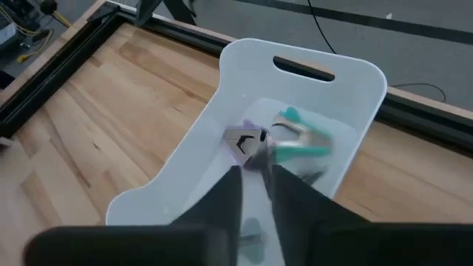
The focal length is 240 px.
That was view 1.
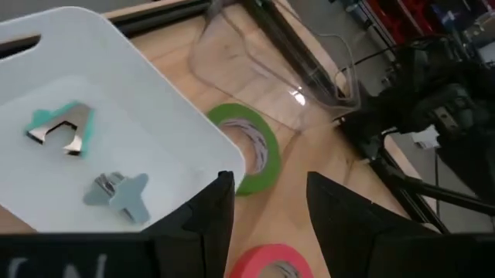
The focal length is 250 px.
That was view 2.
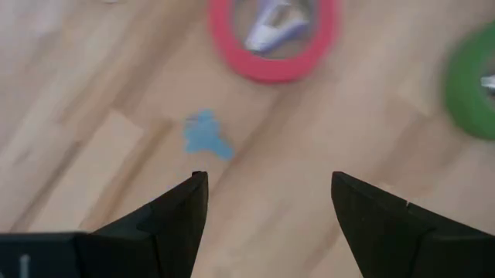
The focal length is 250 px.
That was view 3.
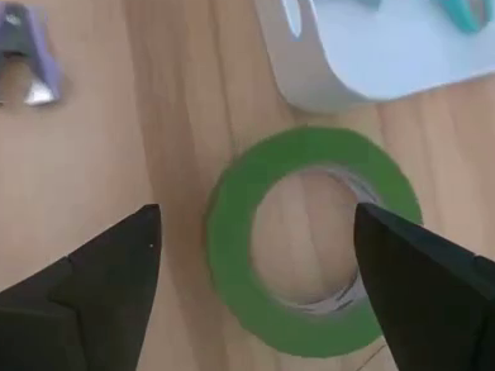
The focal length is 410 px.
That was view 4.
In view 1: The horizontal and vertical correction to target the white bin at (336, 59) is 67 mm to the right and 46 mm up.
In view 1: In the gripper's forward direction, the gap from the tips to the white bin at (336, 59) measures 94 mm.
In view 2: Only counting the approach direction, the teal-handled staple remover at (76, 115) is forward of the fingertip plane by 120 mm.
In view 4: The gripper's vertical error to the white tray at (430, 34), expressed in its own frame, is 34 mm up.
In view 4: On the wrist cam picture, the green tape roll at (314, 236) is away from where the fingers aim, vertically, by 76 mm down.
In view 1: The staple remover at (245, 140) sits 241 mm from the camera.
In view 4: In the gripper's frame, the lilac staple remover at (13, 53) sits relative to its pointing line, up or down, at 28 mm up.
